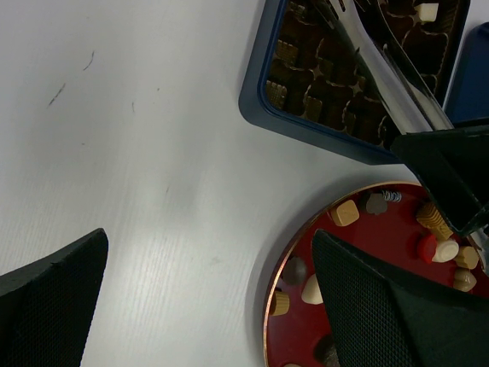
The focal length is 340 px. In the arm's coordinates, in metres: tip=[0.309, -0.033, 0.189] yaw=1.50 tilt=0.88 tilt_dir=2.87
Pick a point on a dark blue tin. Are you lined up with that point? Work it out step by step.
Dark blue tin: at (254, 77)
Spot straight below the gripper: (166, 214)
Gap right in the picture: about 0.073 m
Gap up in the picture: about 0.121 m
Picture right, in the arm's axes = (cos(yaw), sin(yaw)) = (cos(1.50), sin(1.50)) = (0.071, 0.997)
Picture up, in the arm's axes = (-sin(yaw), cos(yaw)) = (-0.997, 0.071)
Move = gap right * picture right + gap up * picture up = 0.073 * (0.071, 0.997) + 0.121 * (-0.997, 0.071) = (-0.115, 0.081) m
New position = tip + move = (0.309, -0.033) + (-0.115, 0.081) = (0.194, 0.048) m
Distance to move = sqrt((-0.115)^2 + 0.081^2) = 0.141 m
Lined up (within 0.02 m)? 0.141 >= 0.02, so no
